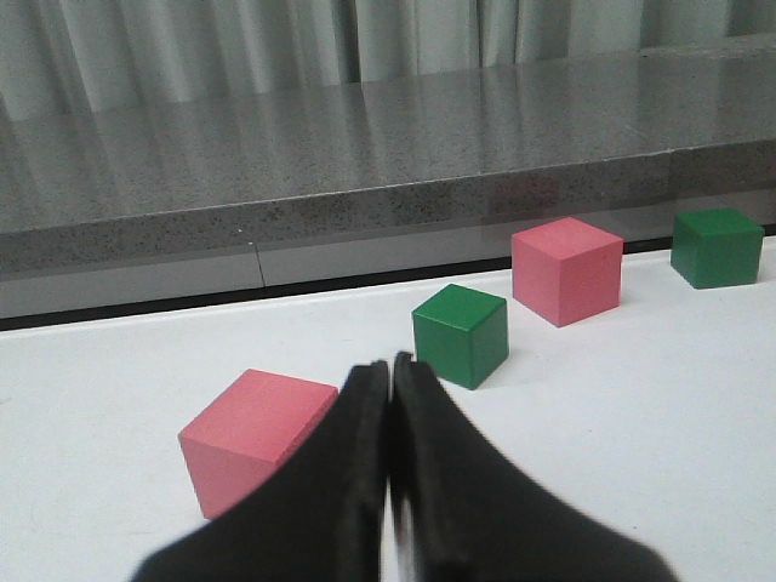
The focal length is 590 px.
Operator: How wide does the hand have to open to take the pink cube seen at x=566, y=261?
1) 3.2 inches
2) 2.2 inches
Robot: 1
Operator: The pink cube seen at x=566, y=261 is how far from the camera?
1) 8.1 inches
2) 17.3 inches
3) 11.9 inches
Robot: 2
